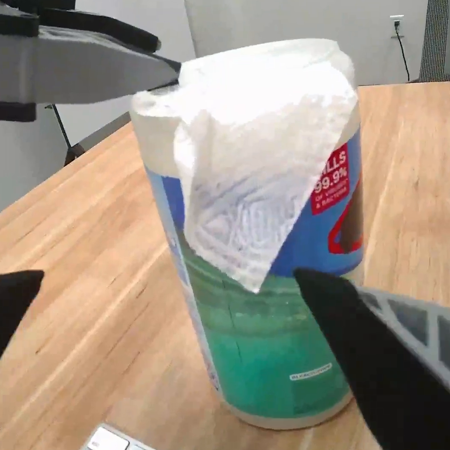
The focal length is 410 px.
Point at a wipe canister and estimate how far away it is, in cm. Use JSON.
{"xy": [246, 184], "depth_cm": 14.6}
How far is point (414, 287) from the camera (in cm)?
31.2
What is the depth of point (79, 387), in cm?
30.7
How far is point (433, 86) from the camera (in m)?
0.65
